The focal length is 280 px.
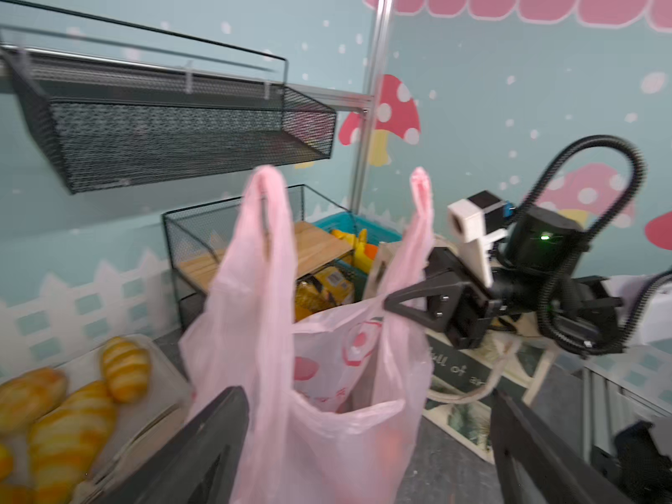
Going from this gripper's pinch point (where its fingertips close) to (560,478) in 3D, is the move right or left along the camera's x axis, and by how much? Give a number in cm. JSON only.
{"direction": "right", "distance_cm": 3.9}

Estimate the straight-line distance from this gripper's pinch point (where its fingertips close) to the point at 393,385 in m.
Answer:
0.21

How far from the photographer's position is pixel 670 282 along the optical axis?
0.26 m

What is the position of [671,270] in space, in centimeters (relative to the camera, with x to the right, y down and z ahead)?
(35.1, 1.9, 25.6)

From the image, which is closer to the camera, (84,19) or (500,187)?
(84,19)

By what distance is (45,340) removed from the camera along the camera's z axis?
1.614 ft

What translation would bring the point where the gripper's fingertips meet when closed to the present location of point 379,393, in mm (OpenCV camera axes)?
(38, 91, 204)

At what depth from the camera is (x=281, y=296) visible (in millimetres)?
167

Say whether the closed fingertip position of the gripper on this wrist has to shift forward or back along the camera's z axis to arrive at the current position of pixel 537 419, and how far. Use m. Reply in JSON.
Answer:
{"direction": "back", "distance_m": 0.023}

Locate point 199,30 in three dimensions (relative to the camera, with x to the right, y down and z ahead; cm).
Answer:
(-21.4, -33.0, 46.6)

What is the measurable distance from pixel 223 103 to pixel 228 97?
0.55 inches

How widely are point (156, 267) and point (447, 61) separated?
2.464 ft

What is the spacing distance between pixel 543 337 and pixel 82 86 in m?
0.64

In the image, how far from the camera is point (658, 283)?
25.4 centimetres

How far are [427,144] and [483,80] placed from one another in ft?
0.60

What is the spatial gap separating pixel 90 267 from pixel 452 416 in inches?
25.32

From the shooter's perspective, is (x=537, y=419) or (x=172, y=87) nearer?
(x=537, y=419)

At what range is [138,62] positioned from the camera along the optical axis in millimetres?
398

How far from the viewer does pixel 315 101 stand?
51.7cm

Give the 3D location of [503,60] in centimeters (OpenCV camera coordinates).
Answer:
(36.1, -38.6, 55.7)

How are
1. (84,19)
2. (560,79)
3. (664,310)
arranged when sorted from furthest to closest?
(560,79) > (84,19) > (664,310)

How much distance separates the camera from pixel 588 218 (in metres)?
0.53

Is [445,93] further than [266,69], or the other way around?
[445,93]

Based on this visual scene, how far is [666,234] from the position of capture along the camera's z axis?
459mm

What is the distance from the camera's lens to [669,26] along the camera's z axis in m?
0.39

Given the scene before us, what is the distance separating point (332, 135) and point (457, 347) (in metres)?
0.39

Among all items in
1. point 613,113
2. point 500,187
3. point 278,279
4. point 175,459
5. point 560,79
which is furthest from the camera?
point 500,187
